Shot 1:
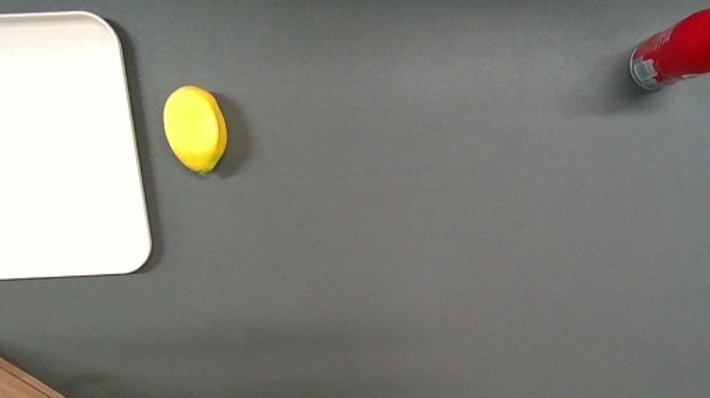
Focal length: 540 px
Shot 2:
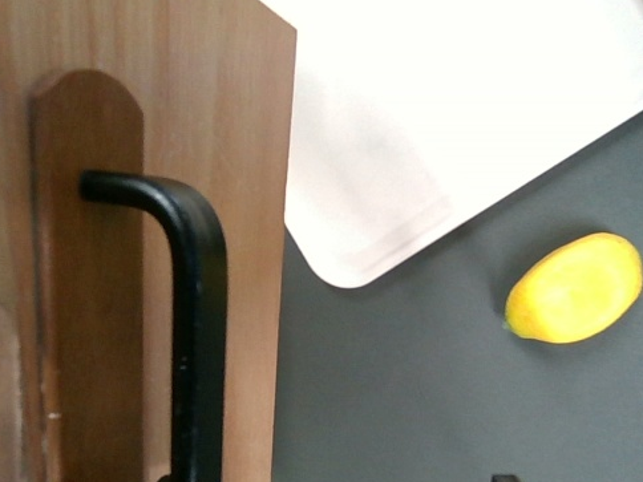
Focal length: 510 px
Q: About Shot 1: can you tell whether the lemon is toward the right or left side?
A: left
